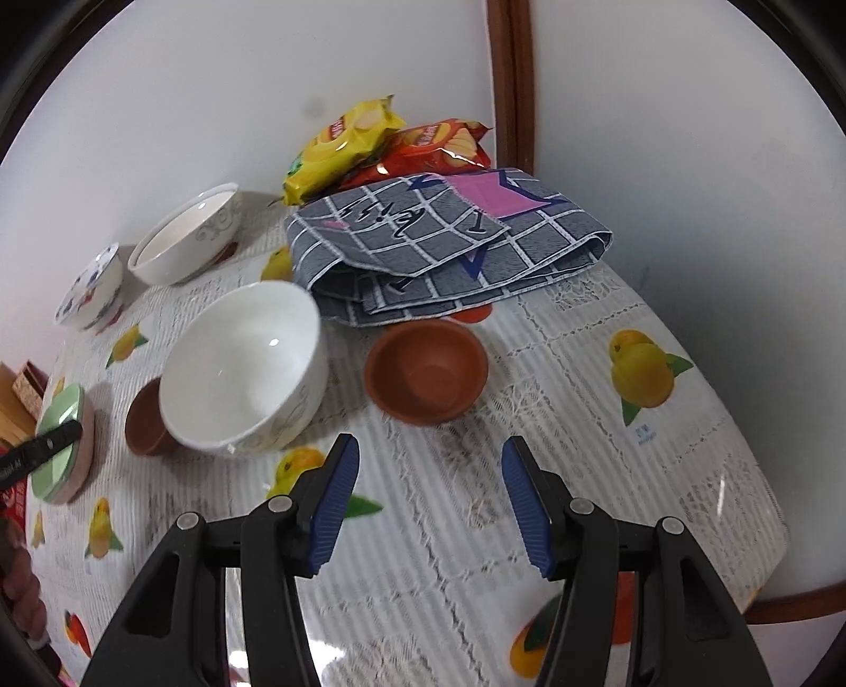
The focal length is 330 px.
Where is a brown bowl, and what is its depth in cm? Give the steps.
Location: (427, 368)
Opposite edges: (364, 372), (487, 372)
Apparent size = 487 - 364 = 123 px
Physical size ≈ 7.0 cm
Distance = focal length × physical size / apparent size = 330 × 7.0 / 123 = 18.8 cm
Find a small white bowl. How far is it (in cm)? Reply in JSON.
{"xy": [183, 244], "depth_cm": 27.5}
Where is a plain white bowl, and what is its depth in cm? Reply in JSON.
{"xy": [245, 375], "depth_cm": 21.7}
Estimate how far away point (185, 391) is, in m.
0.17
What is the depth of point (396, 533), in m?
0.16
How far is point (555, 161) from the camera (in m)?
0.43
